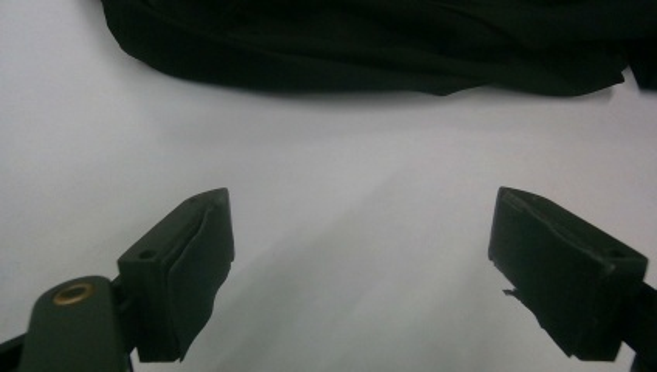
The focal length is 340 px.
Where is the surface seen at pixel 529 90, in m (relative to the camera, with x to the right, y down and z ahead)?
(0.122, -0.058, 0.204)

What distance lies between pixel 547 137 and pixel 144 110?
8.37 inches

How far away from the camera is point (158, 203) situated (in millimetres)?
137

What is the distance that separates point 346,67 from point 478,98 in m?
0.082

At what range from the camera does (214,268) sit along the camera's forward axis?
0.084 meters

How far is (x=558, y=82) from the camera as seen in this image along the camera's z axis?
0.199 metres

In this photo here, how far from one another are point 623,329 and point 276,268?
101 millimetres

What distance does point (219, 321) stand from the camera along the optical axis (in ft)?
0.384

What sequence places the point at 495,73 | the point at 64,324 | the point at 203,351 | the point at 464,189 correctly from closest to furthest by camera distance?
the point at 64,324 < the point at 203,351 < the point at 464,189 < the point at 495,73

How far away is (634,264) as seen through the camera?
0.197 ft

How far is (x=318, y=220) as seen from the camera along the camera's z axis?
14.2cm

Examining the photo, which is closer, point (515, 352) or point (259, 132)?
point (515, 352)

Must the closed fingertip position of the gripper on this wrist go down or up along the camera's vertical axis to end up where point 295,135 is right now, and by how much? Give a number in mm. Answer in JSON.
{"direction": "up", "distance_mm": 32}

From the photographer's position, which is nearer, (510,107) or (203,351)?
(203,351)

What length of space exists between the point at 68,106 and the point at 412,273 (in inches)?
6.80

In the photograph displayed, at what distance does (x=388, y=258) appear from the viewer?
138mm

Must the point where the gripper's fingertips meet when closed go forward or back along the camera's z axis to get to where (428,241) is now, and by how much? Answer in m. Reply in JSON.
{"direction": "forward", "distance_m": 0.031}

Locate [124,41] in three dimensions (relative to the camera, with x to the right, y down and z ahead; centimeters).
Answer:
(-10.1, -7.2, 16.6)

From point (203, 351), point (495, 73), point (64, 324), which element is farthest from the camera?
point (495, 73)

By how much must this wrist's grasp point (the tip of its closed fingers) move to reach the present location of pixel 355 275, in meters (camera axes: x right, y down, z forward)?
(0.001, 0.027, 0.019)

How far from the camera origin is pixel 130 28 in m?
0.163

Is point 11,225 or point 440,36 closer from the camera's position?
point 11,225

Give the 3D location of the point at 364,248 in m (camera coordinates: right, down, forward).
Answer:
(0.015, 0.026, 0.139)

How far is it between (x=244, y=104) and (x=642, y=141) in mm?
229

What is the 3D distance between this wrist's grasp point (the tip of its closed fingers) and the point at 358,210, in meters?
0.034

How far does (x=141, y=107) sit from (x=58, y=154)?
0.040m

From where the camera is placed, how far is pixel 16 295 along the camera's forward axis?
113 millimetres
